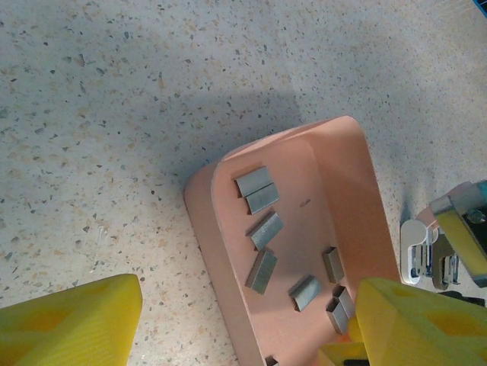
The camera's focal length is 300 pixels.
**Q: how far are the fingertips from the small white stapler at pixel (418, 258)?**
10.7 inches

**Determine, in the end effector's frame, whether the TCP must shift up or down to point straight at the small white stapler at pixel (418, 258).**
down

